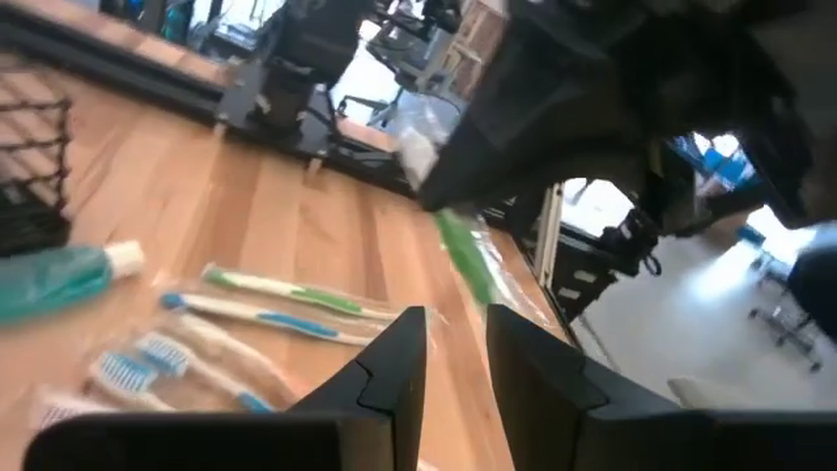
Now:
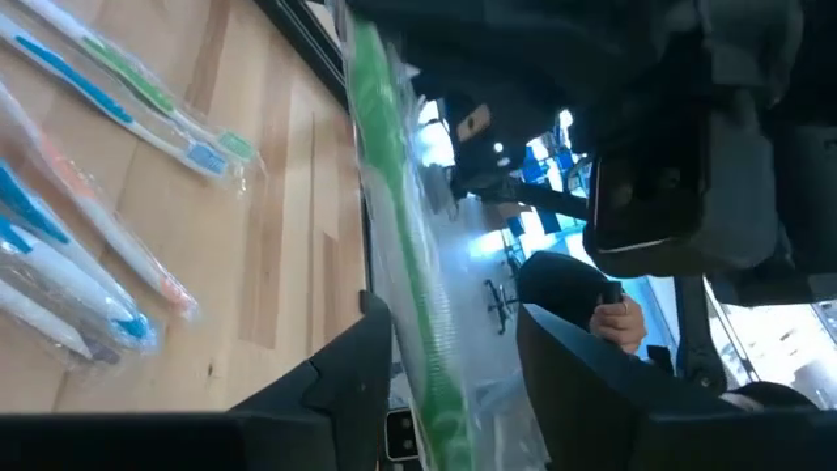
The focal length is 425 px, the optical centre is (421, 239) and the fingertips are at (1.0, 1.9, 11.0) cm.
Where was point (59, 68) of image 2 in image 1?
[284, 321]
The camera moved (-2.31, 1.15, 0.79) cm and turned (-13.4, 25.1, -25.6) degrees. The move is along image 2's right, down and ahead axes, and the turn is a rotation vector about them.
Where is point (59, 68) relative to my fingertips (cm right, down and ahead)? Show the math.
In image 1: (284, 321)
Lens distortion: small, but the parallax is too slight for a reliable depth
Depth by eye ≈ 22.1 cm
Right of the camera ≈ -19.1 cm
Down from the camera ≈ -9.0 cm
Offset = (right, down, depth) − fingertips = (-19.1, -9.0, 22.1) − (1.0, 1.9, 11.0) = (-20.1, -10.9, 11.1) cm
Is that point where the fingertips would close? no
